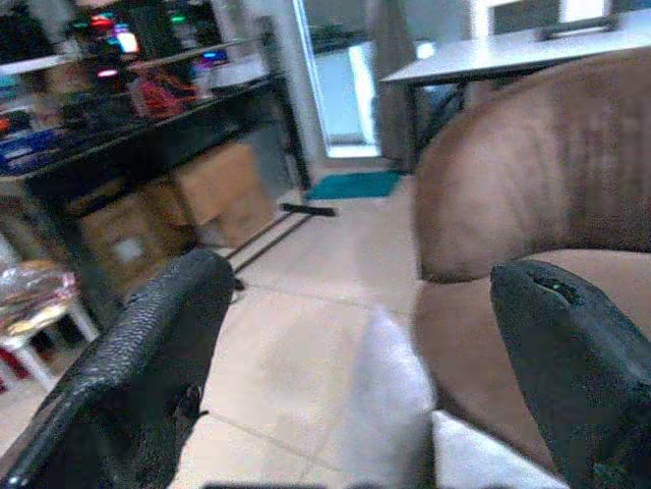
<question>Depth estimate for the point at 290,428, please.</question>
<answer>It's 107.9 centimeters away.</answer>
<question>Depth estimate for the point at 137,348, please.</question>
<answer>It's 6.3 centimeters away.</answer>
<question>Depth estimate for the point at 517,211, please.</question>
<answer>It's 85.0 centimeters away.</answer>
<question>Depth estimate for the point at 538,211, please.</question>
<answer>It's 86.0 centimeters away.</answer>
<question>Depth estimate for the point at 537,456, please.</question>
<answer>It's 55.9 centimeters away.</answer>
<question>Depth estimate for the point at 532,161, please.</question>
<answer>It's 84.0 centimeters away.</answer>
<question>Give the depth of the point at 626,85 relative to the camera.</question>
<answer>79.7 centimeters from the camera.</answer>
